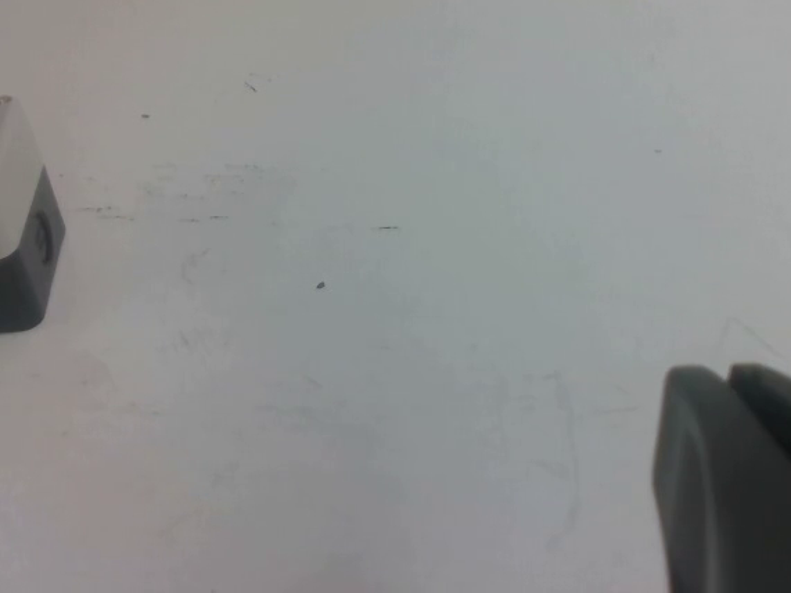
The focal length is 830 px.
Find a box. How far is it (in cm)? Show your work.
Pixel: (2, 218)
Endpoints: (15, 100), (15, 331)
Apparent span = 331 - 100 = 231 px
Real span: about 9.0 cm
Depth = focal length * real span / apparent span = 830 * 9.0 / 231 = 32.3 cm
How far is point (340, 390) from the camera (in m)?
0.296
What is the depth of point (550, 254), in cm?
34.9
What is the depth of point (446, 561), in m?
0.244
